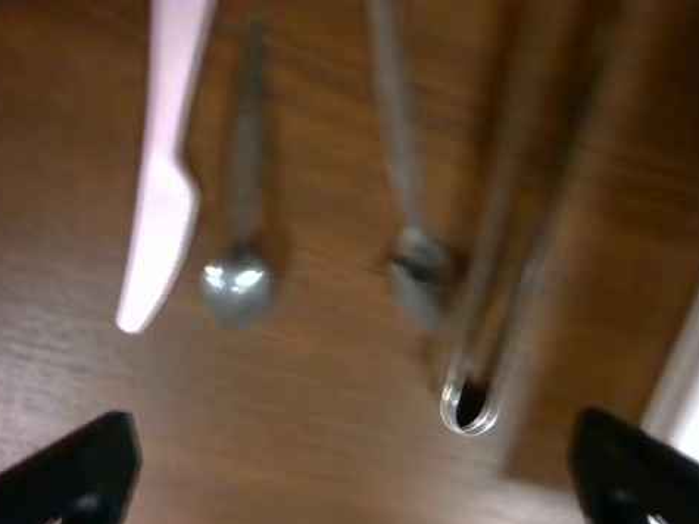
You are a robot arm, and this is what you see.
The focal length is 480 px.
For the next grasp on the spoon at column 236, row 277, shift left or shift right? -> left
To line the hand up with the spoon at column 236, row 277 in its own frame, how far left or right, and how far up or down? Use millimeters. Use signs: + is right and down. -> (-53, 24)
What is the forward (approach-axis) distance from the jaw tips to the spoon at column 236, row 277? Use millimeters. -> 115
